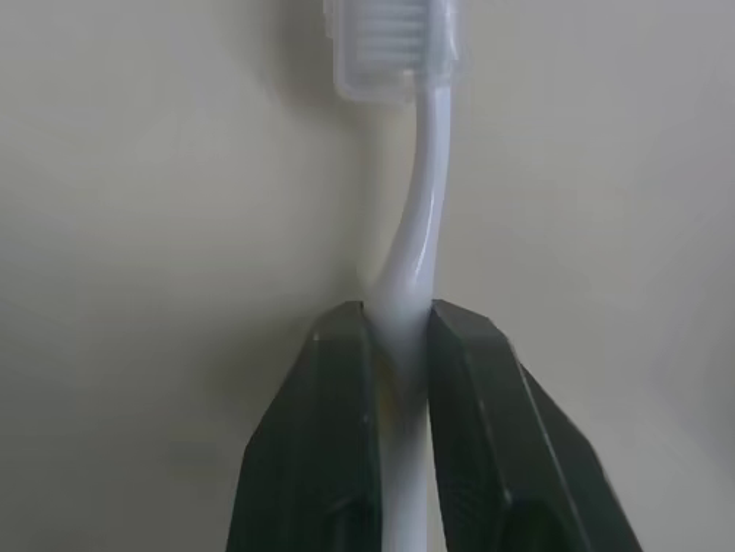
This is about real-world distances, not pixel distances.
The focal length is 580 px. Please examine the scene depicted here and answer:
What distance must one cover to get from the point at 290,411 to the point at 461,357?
0.074 ft

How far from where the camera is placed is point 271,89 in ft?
0.338

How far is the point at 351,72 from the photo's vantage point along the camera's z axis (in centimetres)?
9.2

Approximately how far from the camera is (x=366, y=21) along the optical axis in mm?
91

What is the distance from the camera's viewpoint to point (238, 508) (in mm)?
60

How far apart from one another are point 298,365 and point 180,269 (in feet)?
0.119

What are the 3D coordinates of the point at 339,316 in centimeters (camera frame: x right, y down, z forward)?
(-0.4, 0.5, 7.8)

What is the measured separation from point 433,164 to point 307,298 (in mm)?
32

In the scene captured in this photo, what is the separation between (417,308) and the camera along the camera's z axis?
88mm

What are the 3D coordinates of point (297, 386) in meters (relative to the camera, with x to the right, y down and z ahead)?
(-0.008, 0.013, 0.069)

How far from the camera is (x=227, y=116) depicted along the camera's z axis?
10.1 centimetres

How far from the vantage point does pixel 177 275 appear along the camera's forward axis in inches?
3.79

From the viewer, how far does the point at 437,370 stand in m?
0.080

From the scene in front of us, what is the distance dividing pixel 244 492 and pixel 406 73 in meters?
0.065

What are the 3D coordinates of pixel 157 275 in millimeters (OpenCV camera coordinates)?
(-35, 0, 95)

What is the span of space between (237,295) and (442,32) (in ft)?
0.179

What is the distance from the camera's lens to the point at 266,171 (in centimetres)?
10.2
